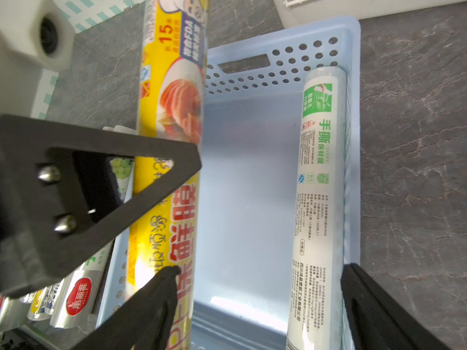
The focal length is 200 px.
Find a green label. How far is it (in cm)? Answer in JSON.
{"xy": [317, 101], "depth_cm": 21.1}
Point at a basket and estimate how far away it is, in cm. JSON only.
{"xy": [254, 99], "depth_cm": 29.8}
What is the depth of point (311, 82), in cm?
22.2
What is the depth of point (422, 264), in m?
0.185
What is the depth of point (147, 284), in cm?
8.1
